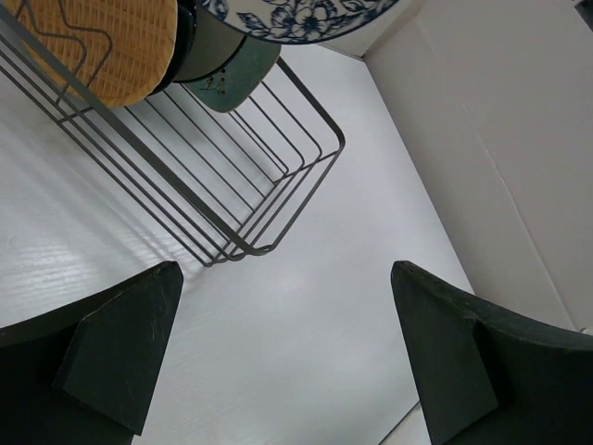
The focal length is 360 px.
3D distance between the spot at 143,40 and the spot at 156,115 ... 0.117 m
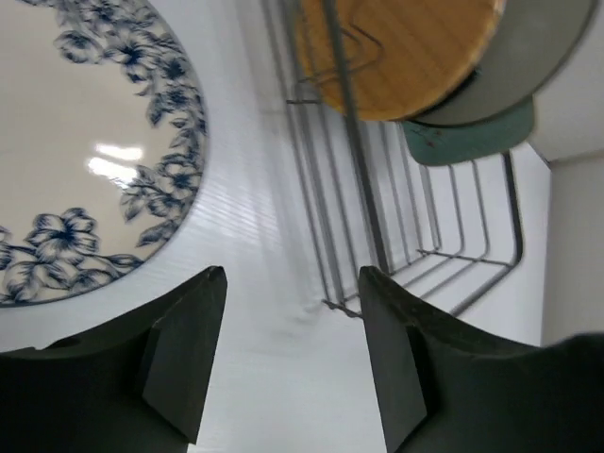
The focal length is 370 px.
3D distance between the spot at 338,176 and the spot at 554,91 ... 0.541 m
